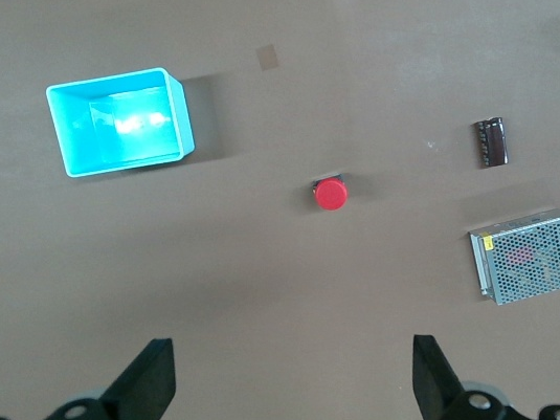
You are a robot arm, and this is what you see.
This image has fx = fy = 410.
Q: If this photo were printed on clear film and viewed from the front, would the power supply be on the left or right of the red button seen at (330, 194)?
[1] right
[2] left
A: 1
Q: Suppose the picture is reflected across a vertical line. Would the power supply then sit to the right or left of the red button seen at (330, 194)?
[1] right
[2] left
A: 2
